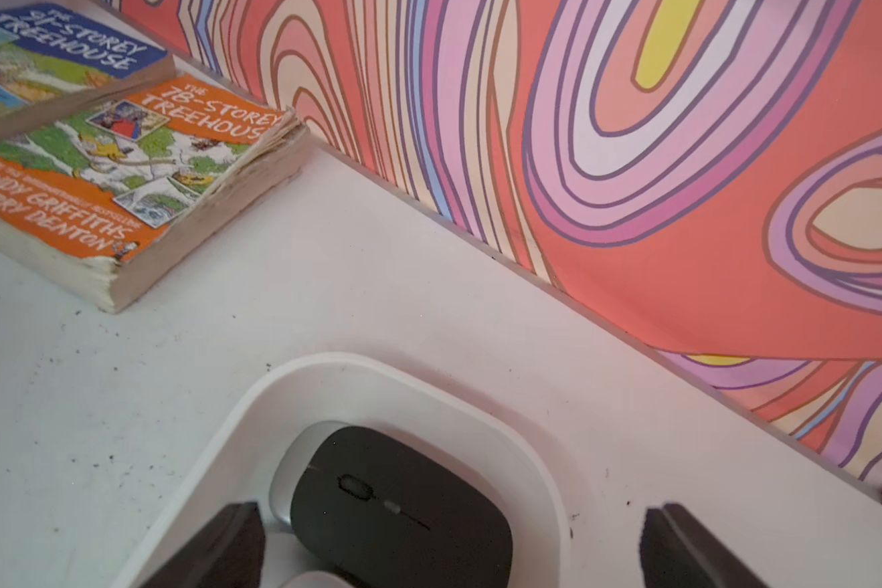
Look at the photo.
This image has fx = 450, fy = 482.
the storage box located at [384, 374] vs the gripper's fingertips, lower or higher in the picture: higher
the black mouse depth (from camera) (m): 0.204
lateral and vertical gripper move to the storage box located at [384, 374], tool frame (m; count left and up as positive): [0.042, -0.061]
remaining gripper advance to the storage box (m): 0.126
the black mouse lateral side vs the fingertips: left
